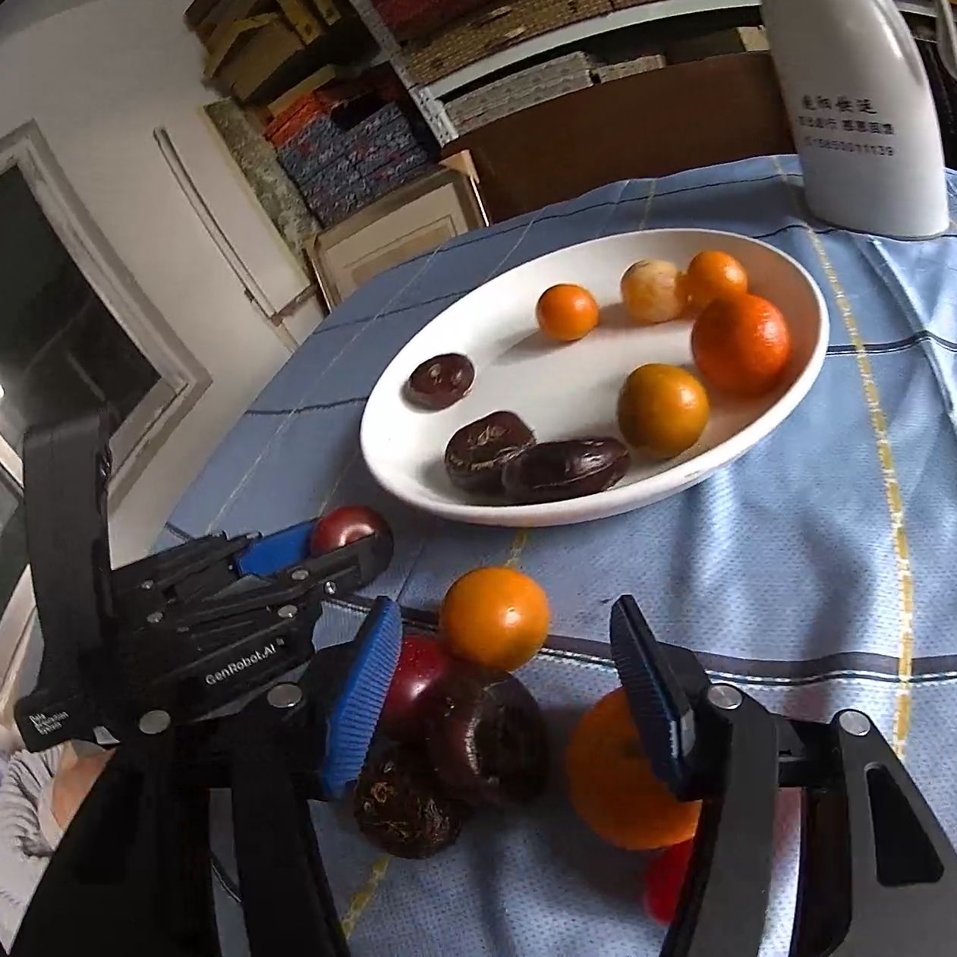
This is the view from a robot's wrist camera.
Someone told to hand over the right one of the dark fruit @ [565, 468] and the small red tomato @ [350, 523], as seen in this photo, gives the dark fruit @ [565, 468]. Was that wrong?
no

If the dark fruit @ [565, 468] and the small red tomato @ [350, 523] were packed into a tray keeping their left-to-right order from the photo, which end would the small red tomato @ [350, 523] go in, right or left?
left

